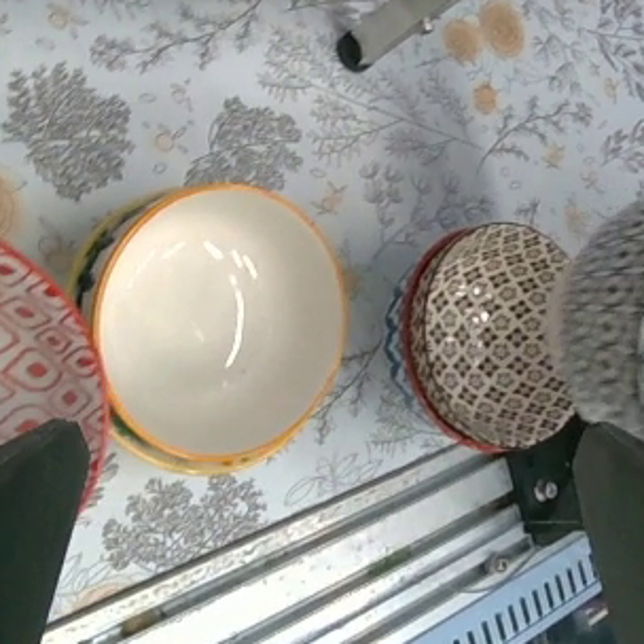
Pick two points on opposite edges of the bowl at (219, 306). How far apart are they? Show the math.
Real size ~ 11.1 cm
Opposite edges: (192, 188), (251, 455)
Apparent size = sqrt((251 - 192)**2 + (455 - 188)**2) = 273 px
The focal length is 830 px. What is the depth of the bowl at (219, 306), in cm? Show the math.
Distance = focal length * real size / apparent size = 830 * 11.1 / 273 = 33.7 cm
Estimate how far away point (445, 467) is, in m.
0.48
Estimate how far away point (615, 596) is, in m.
0.13
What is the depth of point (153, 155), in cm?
40.0
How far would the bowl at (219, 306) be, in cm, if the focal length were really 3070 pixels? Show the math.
Distance = focal length * real size / apparent size = 3070 * 11.1 / 273 = 124.8 cm
